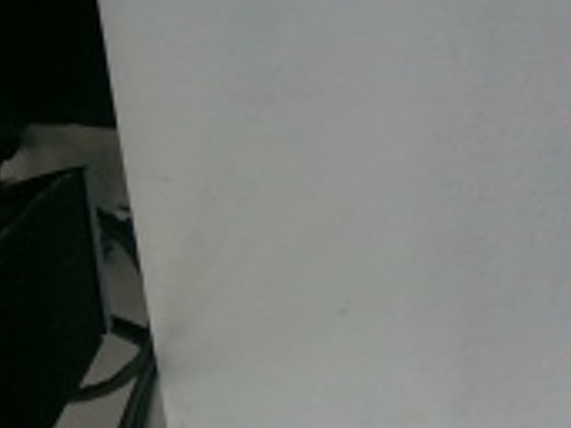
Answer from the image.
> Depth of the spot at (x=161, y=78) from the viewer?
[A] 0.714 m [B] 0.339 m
[B]
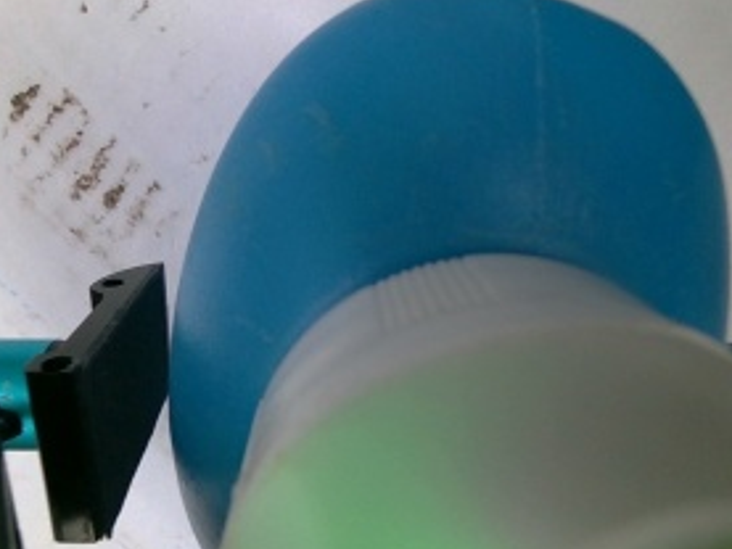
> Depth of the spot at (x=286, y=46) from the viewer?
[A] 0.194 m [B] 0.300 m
[A]
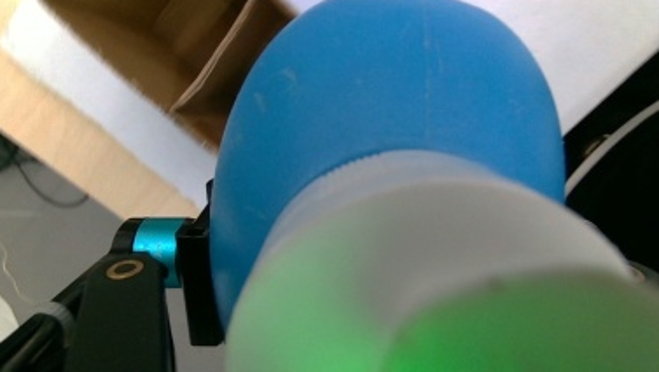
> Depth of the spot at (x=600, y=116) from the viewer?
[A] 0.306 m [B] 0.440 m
[B]
